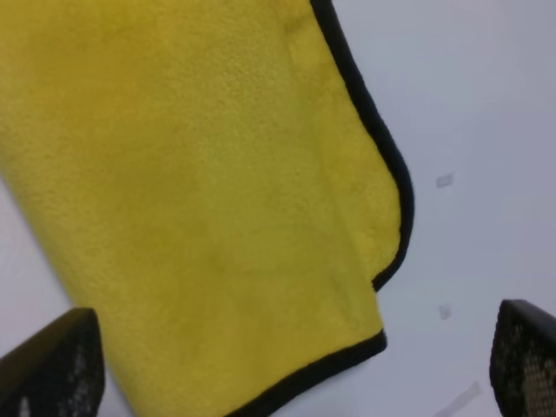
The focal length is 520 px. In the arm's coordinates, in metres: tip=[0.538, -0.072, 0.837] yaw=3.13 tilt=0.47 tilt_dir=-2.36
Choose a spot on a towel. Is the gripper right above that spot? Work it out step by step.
Towel: at (200, 191)
Going straight down, the gripper lands at: (200, 270)
Offset right in the image ≈ 0.001 m
Offset up in the image ≈ 0.034 m
Image right, in the arm's axes = (cos(yaw), sin(yaw)) = (cos(3.13), sin(3.13)) = (-1.000, 0.012)
Image up, in the arm's axes = (-sin(yaw), cos(yaw)) = (-0.012, -1.000)
Move = offset right × image right + offset up × image up = 0.001 × (-1.000, 0.012) + 0.034 × (-0.012, -1.000) = (-0.001, -0.034) m
New position = tip + move = (0.538, -0.072) + (-0.001, -0.034) = (0.537, -0.106) m
Length of the move = √((-0.001)² + (-0.034)²) = 0.034 m
Lined up (within 0.02 m)? 0.034 ≥ 0.02, so no
